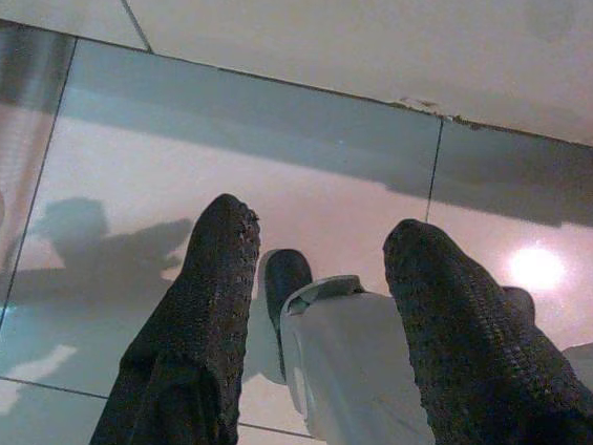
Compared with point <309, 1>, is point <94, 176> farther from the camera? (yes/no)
Yes
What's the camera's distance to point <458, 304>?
2.8 in
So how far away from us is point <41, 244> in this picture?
24.1 in
